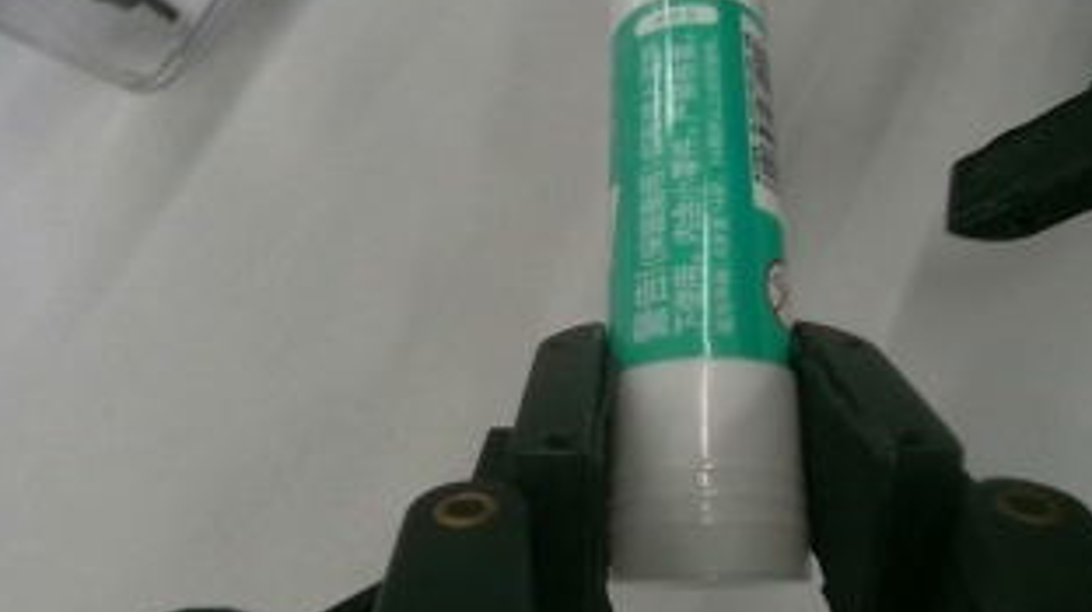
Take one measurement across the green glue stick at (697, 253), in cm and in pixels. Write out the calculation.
True size ≈ 2.0 cm
Edge pixels: (613, 254), (784, 252)
Size in pixels = sqrt((784 - 613)^2 + (254 - 252)^2) = 171 px
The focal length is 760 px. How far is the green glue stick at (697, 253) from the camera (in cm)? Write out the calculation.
Depth = focal length * true size / size in pixels = 760 * 2.0 / 171 = 8.9 cm
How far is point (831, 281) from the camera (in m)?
0.175
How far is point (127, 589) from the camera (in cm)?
15.5
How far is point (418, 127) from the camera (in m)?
0.180
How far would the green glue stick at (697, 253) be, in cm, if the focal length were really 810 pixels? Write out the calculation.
Depth = focal length * true size / size in pixels = 810 * 2.0 / 171 = 9.5 cm
